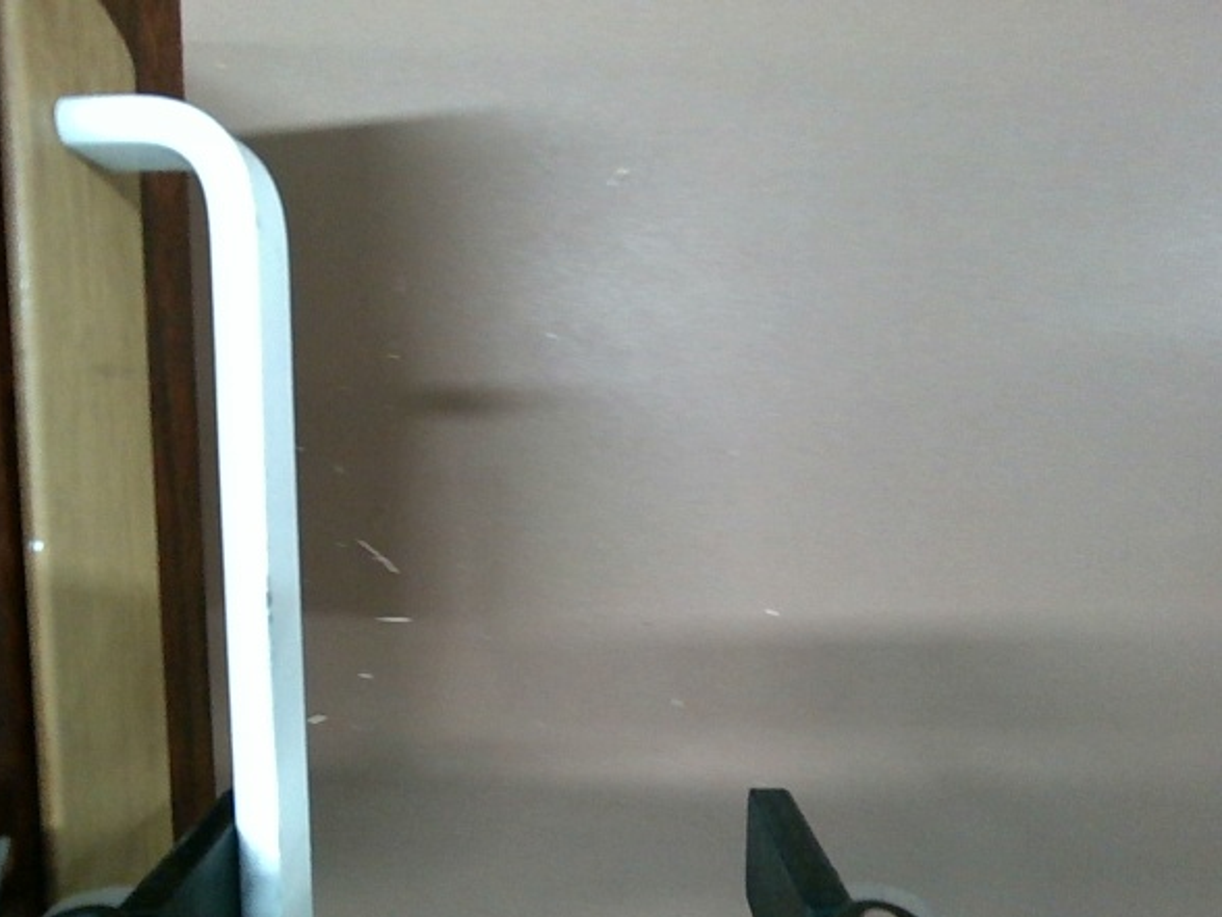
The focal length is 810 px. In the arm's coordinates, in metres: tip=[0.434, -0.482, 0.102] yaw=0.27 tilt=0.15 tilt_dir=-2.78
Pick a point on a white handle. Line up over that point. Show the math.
White handle: pixel (262, 560)
Spot straight below the gripper: (582, 658)
Offset right in the image ≈ -0.032 m
Offset up in the image ≈ 0.058 m
Image right, in the arm's axes = (cos(yaw), sin(yaw)) = (cos(0.27), sin(0.27)) = (0.964, 0.267)
Image up, in the arm's axes = (-sin(yaw), cos(yaw)) = (-0.267, 0.964)
Move = offset right · image right + offset up · image up = -0.032 · (0.964, 0.267) + 0.058 · (-0.267, 0.964) = (-0.046, 0.047) m
New position = tip + move = (0.434, -0.482) + (-0.046, 0.047) = (0.388, -0.435) m
Length of the move = √((-0.046)² + 0.047²) = 0.066 m
Lined up to begin with (within 0.02 m)? 0.066 ≥ 0.02, so no
